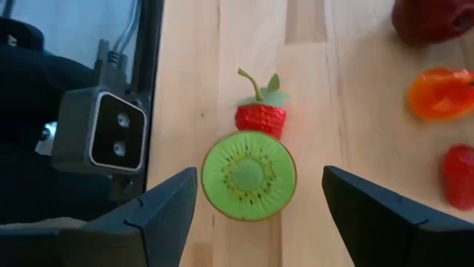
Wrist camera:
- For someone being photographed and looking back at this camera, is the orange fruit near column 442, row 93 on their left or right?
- Left
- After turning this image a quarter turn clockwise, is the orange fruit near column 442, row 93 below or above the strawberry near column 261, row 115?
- Below
